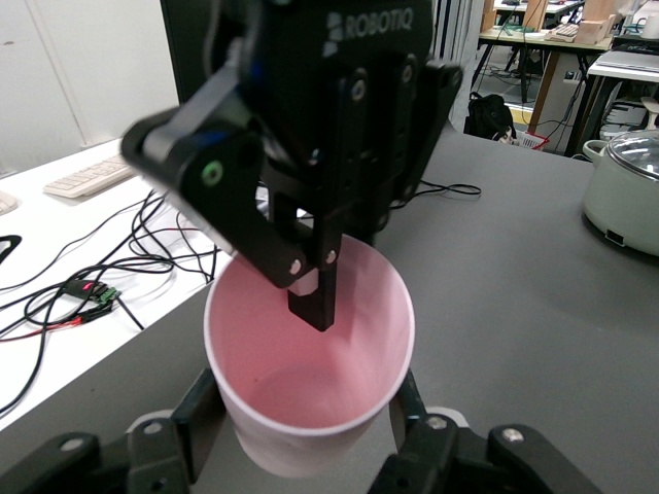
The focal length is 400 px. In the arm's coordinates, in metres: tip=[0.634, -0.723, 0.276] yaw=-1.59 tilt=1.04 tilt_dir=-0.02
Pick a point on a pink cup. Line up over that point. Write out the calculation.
Pink cup: pixel (303, 390)
Going straight down, the gripper lands at: (310, 433)
Error right in the picture ≈ -0.003 m
Error up in the picture ≈ 0.019 m
Picture right, in the arm's axes = (cos(yaw), sin(yaw)) = (cos(-1.59), sin(-1.59)) = (-0.019, -1.000)
Picture up, in the arm's axes = (-sin(yaw), cos(yaw)) = (1.000, -0.019)
Move = error right * picture right + error up * picture up = -0.003 * (-0.019, -1.000) + 0.019 * (1.000, -0.019) = (0.019, 0.003) m
Target = tip + move = (0.634, -0.723) + (0.019, 0.003) = (0.653, -0.720) m
Distance to move = sqrt(0.019^2 + 0.003^2) = 0.019 m
Lined up already (within 0.02 m)? 0.019 < 0.02, so yes
